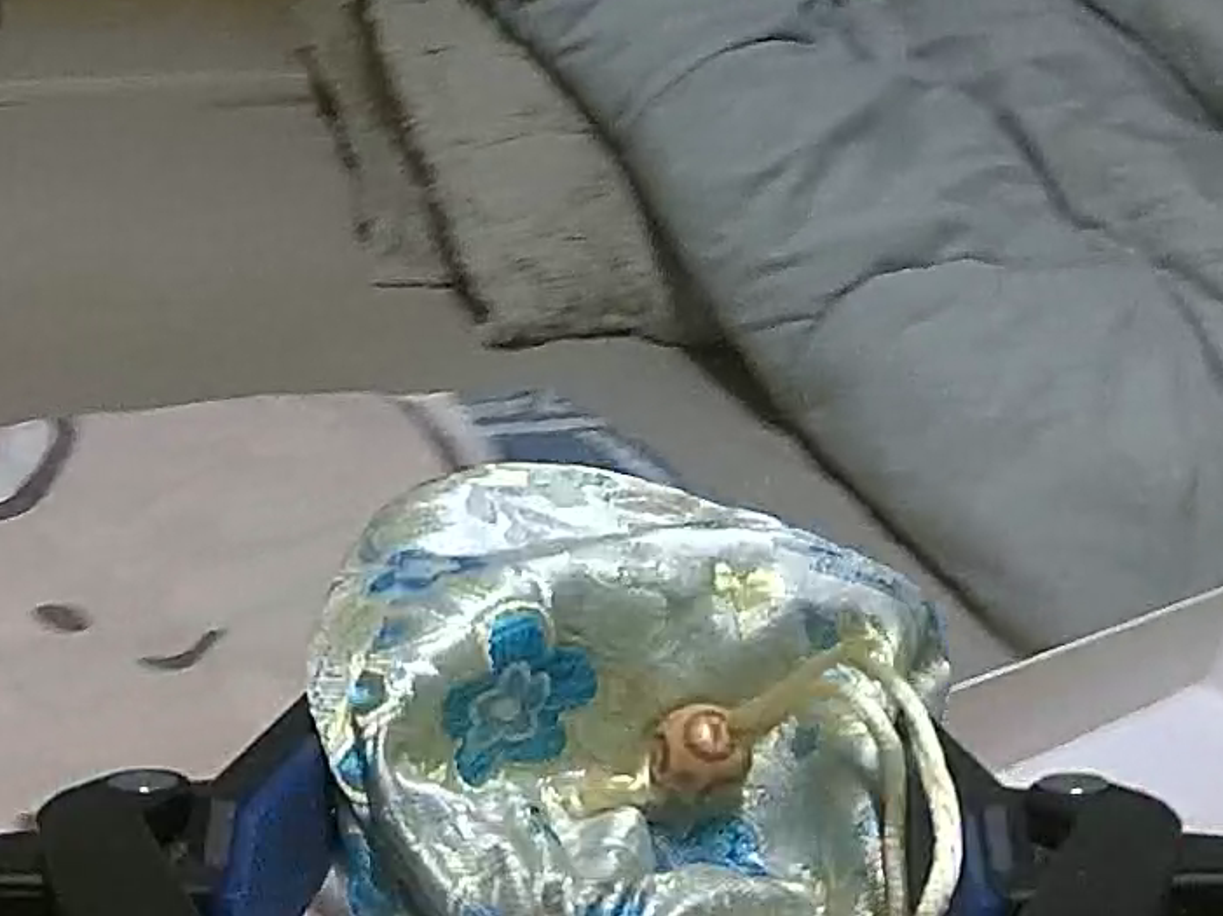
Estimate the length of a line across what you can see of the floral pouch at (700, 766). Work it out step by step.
Real size ~ 5.9 cm
Endpoints: (329, 785), (944, 755)
Apparent size = sqrt((944 - 329)**2 + (785 - 755)**2) = 616 px
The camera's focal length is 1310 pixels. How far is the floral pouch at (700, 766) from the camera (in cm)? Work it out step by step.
Depth = focal length * real size / apparent size = 1310 * 5.9 / 616 = 12.5 cm
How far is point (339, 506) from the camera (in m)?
0.541
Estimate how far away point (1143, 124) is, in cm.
76.2
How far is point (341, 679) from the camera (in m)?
0.128
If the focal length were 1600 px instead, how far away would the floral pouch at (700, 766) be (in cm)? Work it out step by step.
Depth = focal length * real size / apparent size = 1600 * 5.9 / 616 = 15.3 cm
